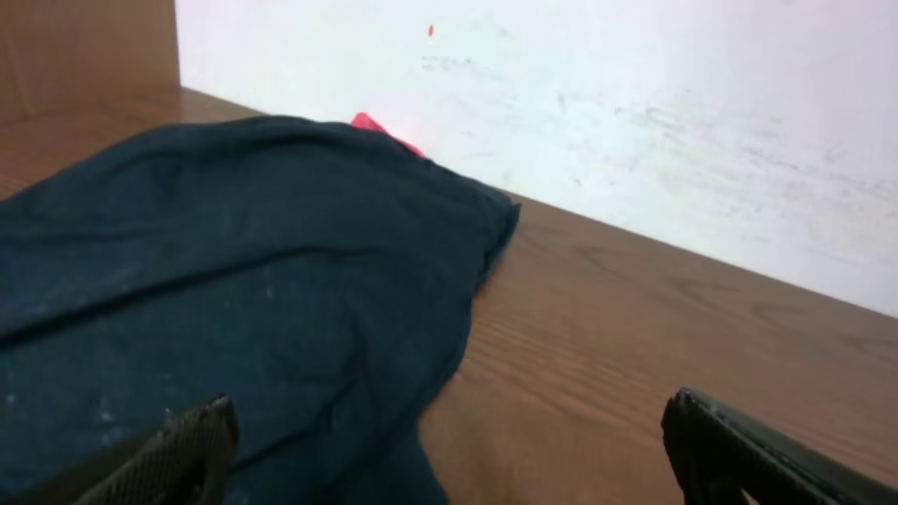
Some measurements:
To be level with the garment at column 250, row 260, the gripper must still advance 6.1 inches.
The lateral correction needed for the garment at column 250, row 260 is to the left.
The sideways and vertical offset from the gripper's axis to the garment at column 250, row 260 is 4.4 inches left and 1.7 inches down.
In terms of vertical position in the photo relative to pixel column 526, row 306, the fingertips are further down.
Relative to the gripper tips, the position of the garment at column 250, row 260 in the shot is higher.
